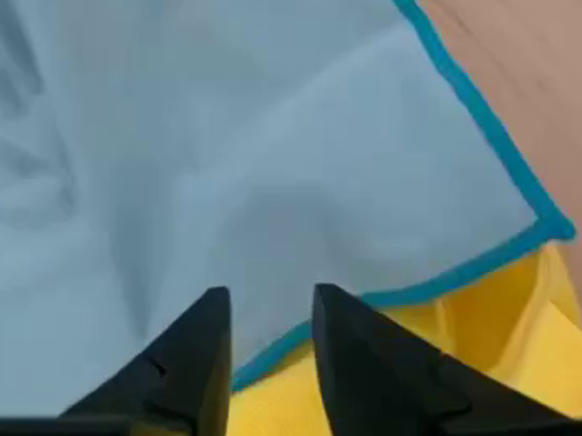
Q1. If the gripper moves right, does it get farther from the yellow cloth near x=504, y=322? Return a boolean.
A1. false

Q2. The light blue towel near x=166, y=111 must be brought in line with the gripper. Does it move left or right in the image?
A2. right

